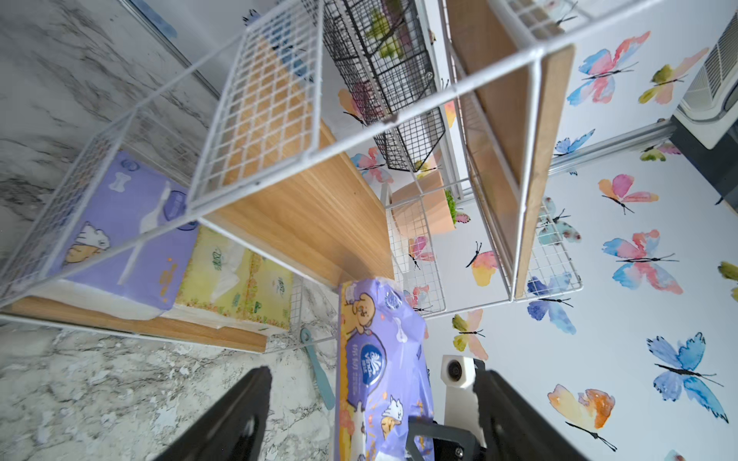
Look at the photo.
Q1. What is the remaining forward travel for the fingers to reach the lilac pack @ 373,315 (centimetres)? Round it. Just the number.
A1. 8

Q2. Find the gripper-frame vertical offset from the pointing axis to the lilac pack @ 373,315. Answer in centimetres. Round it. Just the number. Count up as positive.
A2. -5

